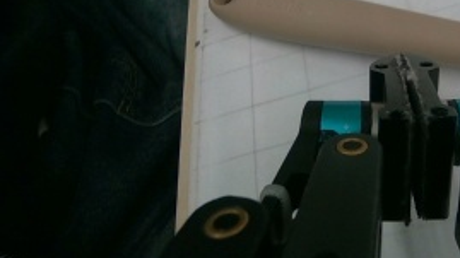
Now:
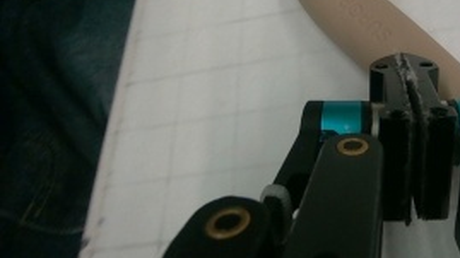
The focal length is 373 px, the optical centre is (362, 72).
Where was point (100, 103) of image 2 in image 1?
[167, 35]
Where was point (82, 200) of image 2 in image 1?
[158, 103]
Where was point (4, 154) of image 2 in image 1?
[100, 66]
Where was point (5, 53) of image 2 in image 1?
[88, 5]
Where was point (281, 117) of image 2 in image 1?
out of view
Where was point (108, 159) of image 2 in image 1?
[205, 1]
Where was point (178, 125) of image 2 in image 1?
out of view
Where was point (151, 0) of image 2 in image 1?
out of view
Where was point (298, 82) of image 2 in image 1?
out of view
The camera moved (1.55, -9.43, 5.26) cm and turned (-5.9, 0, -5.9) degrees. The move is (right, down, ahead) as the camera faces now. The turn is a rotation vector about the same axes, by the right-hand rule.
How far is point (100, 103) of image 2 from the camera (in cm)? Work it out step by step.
Match in image 1: (167, 35)
Lens distortion: small
Corrected for the turn = (167, 35) rotated by (5.9, 0, 5.9) degrees = (170, -25)
Disparity in y = -25 - 103 = -128 px
Pixels from centre = -25 - 72 = -97 px
Depth = (focal length × move down - pixels from centre × move ahead) / disparity = (373 × (-9.43) - (-97) × 5.26) / (-128) = (-3517.39 - (-510.22)) / (-128) = -3007.17 / (-128) = 23.5 cm
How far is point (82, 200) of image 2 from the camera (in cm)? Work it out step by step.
Match in image 1: (158, 103)
Lens distortion: small
Corrected for the turn = (158, 103) rotated by (5.9, 0, 5.9) degrees = (158, 43)
Disparity in y = 43 - 200 = -157 px
Pixels from centre = 43 - 72 = -29 px
Depth = (focal length × move down - pixels from centre × move ahead) / disparity = (373 × (-9.43) - (-29) × 5.26) / (-157) = (-3517.39 - (-152.54)) / (-157) = -3364.85 / (-157) = 21.4 cm
